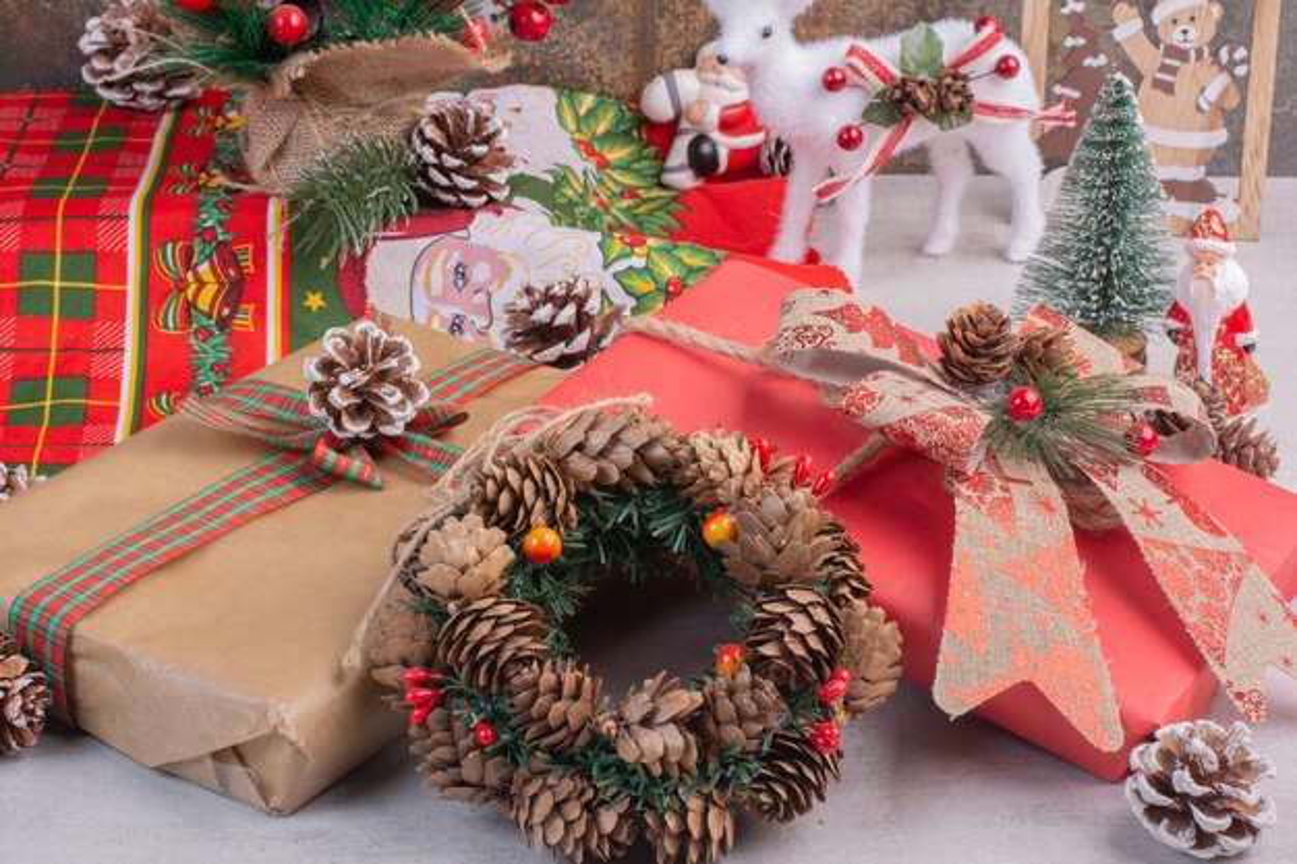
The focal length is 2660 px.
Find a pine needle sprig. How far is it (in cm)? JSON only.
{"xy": [1068, 423], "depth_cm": 103.1}
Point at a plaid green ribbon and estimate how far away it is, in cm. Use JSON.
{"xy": [245, 496], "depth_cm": 107.3}
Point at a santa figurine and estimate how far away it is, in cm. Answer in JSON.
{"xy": [1217, 318], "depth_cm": 120.0}
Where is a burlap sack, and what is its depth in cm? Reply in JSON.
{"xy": [344, 100], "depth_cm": 132.8}
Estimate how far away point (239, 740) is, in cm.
97.8
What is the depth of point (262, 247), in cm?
130.1
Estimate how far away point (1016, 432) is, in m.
1.03
